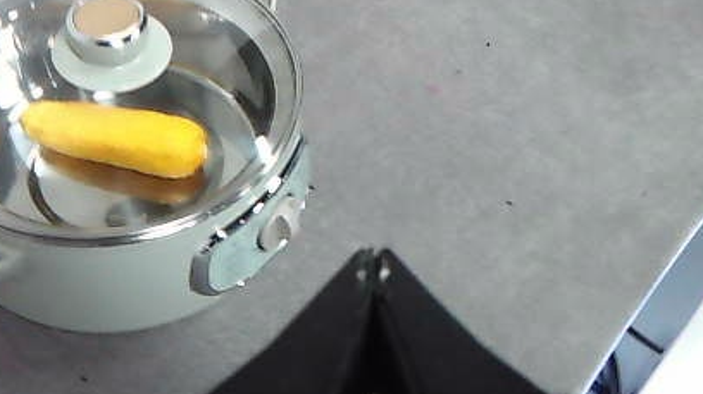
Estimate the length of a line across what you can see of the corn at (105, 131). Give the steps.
Physical span: about 12.9 cm
Opposite edges: (23, 113), (205, 154)
Span in pixels = sqrt((205 - 23)^2 + (154 - 113)^2) = 187 px
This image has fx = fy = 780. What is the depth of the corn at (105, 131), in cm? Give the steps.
Distance = focal length * physical span / span in pixels = 780 * 12.9 / 187 = 53.8 cm
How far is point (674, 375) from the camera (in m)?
0.575
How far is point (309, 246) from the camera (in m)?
0.601
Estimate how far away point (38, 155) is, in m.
0.567
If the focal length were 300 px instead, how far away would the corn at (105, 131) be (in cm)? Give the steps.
Distance = focal length * physical span / span in pixels = 300 * 12.9 / 187 = 20.7 cm
